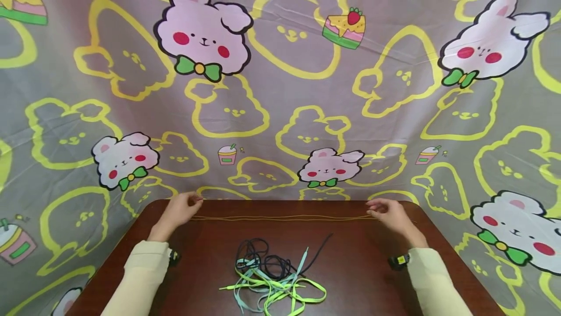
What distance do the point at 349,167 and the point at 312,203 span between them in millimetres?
245

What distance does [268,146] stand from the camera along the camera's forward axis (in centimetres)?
59.1

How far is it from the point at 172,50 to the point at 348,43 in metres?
0.370

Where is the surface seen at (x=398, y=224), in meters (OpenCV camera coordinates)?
(0.295, 0.184, 0.516)

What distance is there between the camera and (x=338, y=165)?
0.638m

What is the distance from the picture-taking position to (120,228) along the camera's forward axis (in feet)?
2.038

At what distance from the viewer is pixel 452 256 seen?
599mm

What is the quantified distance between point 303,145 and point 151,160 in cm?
48.7

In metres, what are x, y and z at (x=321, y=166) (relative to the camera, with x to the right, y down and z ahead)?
(0.128, 0.031, 0.646)

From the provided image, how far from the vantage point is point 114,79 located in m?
0.500

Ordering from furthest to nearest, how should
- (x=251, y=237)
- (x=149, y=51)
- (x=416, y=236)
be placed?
(x=251, y=237) → (x=416, y=236) → (x=149, y=51)

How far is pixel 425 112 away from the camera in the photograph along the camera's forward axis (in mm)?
551

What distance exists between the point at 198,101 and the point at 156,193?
1.487 feet

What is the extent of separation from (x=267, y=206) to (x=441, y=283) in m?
0.529

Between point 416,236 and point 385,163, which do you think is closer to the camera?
point 416,236

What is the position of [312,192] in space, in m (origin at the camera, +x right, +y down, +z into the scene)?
(0.112, 0.136, 0.741)

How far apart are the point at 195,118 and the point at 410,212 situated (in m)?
0.785

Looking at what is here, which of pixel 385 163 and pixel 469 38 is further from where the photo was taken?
pixel 385 163

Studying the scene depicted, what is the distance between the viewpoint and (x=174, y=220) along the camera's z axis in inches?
19.62

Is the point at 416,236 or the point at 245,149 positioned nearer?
the point at 416,236

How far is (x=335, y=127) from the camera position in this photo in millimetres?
541

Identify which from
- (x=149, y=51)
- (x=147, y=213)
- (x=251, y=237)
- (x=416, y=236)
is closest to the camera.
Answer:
(x=149, y=51)

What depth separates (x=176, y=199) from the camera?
21.28 inches
